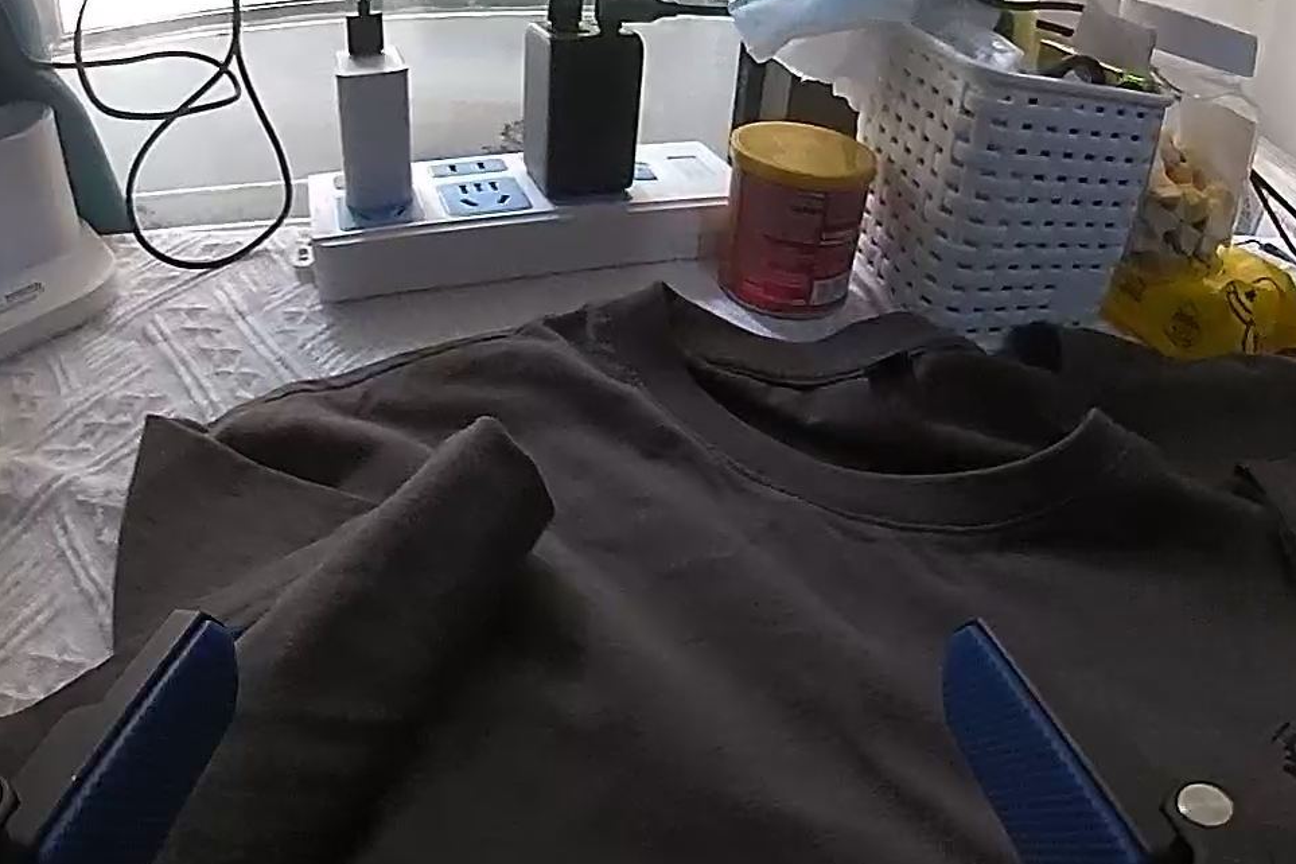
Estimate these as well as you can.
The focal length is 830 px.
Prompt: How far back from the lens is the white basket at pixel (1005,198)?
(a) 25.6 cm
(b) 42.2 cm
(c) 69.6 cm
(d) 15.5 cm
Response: (a)

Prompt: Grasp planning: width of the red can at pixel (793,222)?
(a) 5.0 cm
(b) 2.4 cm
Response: (a)

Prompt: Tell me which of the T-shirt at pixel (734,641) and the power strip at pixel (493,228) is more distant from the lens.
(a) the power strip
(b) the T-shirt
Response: (a)

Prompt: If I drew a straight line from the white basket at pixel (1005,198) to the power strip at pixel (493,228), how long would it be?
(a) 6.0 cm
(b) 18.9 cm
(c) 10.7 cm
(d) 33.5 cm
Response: (b)

